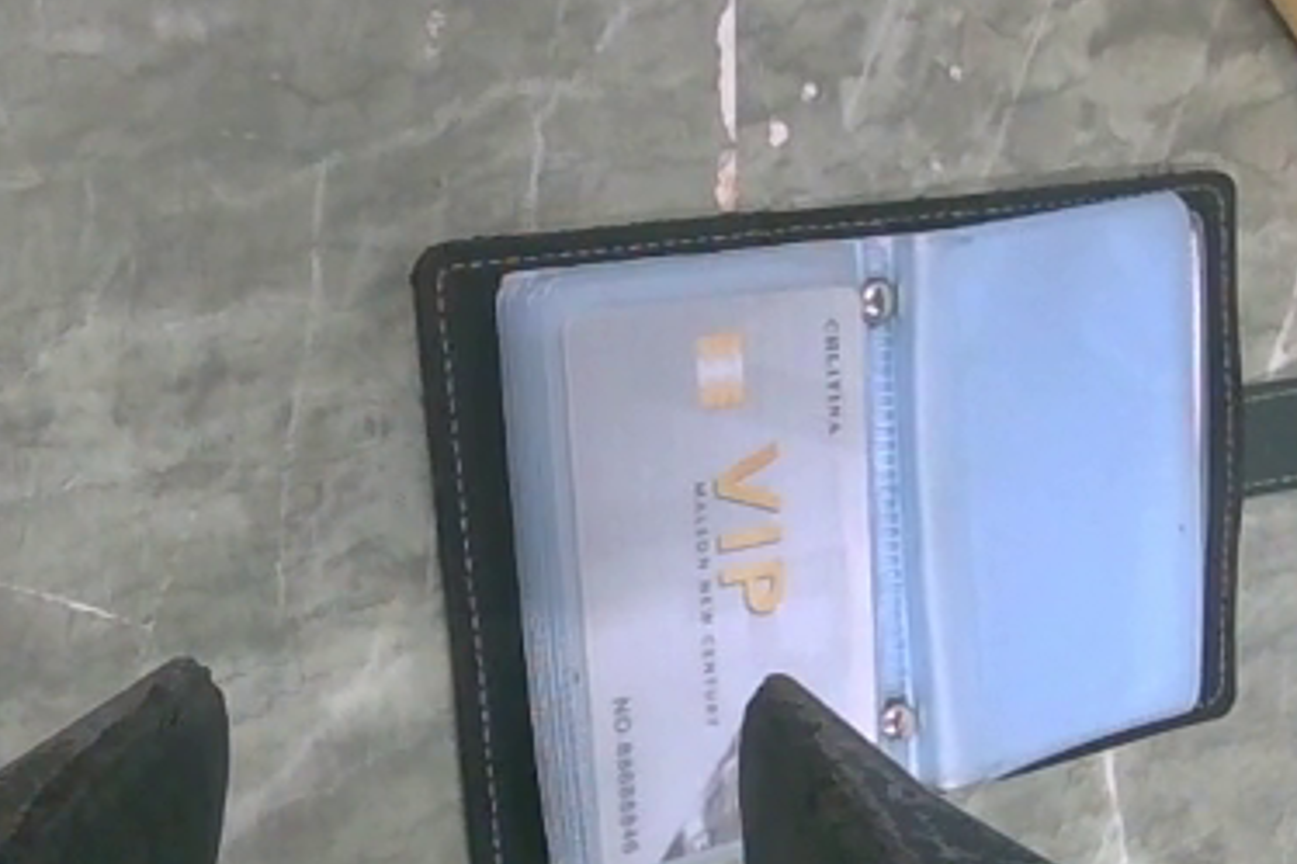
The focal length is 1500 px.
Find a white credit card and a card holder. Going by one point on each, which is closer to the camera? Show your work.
White credit card: at (712, 383), depth ≈ 22.7 cm
Card holder: at (990, 525), depth ≈ 25.5 cm
Compare the depths: 22.7 < 25.5
Answer: white credit card
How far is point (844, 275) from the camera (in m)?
0.237
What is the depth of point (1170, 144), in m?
0.271
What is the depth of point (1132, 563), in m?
0.269
